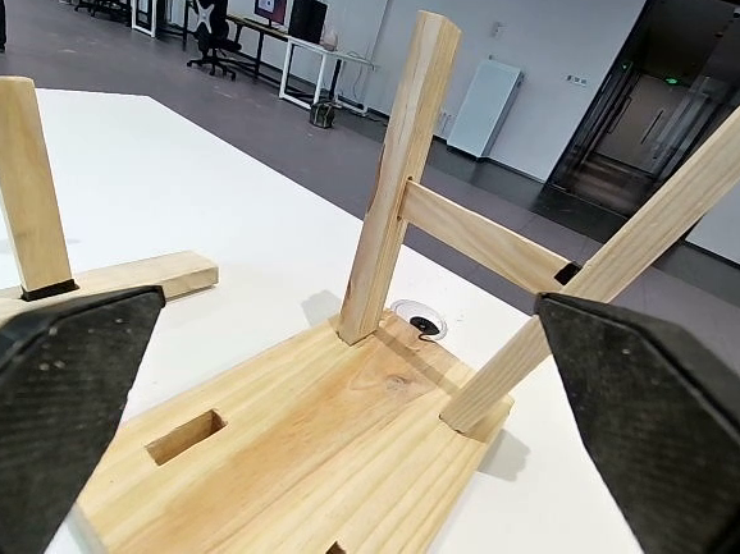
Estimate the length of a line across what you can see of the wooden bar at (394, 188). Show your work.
Real size ≈ 21.1 cm
Endpoints: (352, 343), (441, 17)
Size in the image = √((441 − 352)² + (343 − 17)²) = 338 px
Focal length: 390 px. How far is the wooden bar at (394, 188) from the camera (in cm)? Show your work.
Depth = focal length × real size / size in the image = 390 × 21.1 / 338 = 24.3 cm
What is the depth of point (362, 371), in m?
0.266
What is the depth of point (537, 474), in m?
0.260
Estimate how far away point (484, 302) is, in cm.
45.6
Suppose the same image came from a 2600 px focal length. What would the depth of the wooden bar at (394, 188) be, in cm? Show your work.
Depth = focal length × real size / size in the image = 2600 × 21.1 / 338 = 162.3 cm
